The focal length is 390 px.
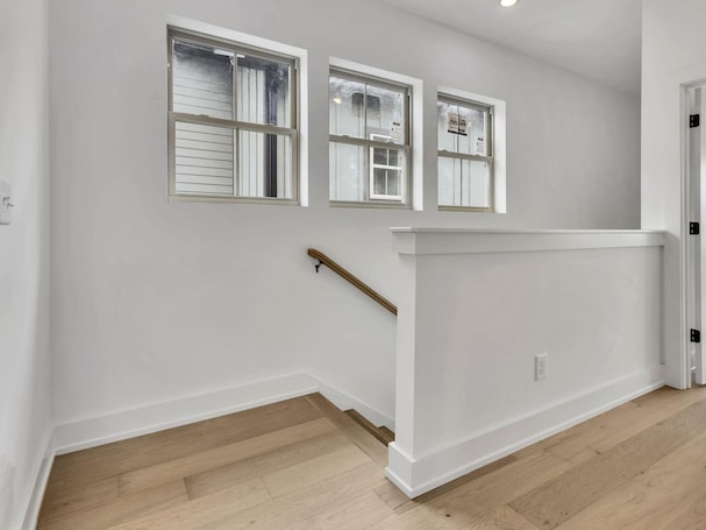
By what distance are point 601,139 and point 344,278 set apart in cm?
349

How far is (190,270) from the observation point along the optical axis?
6.94 ft

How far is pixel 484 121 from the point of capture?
11.5 feet

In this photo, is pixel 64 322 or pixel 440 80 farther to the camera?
pixel 440 80

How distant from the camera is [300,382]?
2.41 metres

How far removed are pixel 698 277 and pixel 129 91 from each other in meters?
3.56

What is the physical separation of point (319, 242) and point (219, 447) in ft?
4.17

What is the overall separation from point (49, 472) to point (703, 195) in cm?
389

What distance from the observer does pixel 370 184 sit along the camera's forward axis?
2.88 meters

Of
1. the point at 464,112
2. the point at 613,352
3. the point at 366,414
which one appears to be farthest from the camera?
the point at 464,112

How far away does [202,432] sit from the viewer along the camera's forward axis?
199 cm

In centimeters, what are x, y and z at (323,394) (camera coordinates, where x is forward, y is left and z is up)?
(248, 19, -83)

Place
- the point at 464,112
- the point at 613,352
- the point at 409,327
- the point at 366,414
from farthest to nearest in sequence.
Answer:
the point at 464,112
the point at 366,414
the point at 613,352
the point at 409,327

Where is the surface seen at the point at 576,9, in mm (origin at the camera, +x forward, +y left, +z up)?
(2834, -1641, 1872)

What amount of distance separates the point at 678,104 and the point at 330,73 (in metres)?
2.26

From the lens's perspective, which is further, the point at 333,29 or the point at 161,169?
the point at 333,29

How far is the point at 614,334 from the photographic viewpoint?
2.25m

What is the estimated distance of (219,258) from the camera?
2.19m

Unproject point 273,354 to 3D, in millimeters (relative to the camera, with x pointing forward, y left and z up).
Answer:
(2342, 478, -542)

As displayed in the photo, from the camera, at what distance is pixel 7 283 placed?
1125mm

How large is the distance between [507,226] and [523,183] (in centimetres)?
46

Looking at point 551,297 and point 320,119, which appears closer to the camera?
point 551,297

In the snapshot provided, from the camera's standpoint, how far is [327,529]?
1319 millimetres
